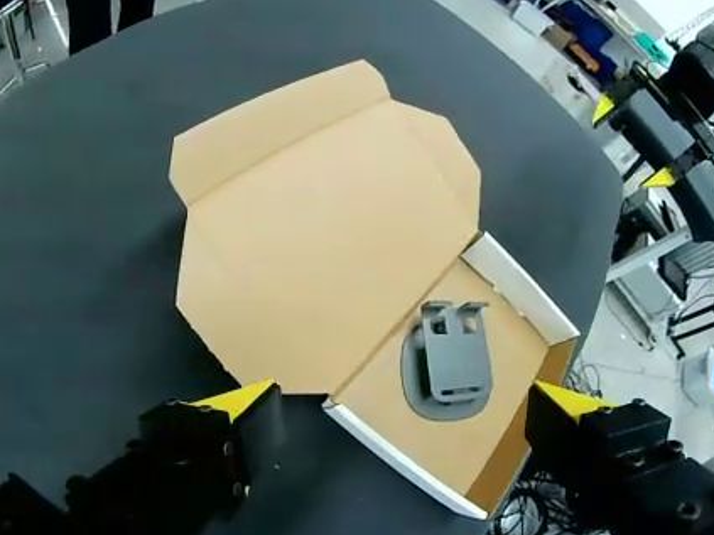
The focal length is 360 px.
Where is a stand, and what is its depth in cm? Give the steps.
Location: (449, 360)
Edge pixels: (446, 302), (446, 421)
Span in the image = 421 - 302 = 119 px
Physical span ≈ 9.6 cm
Depth = focal length × physical span / span in the image = 360 × 9.6 / 119 = 29.0 cm
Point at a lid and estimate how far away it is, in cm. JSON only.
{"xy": [311, 225], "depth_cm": 21.2}
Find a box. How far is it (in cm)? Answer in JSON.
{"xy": [527, 308], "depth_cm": 32.5}
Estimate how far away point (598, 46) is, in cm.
315.6
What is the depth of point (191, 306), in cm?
15.7
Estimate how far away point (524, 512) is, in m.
0.88
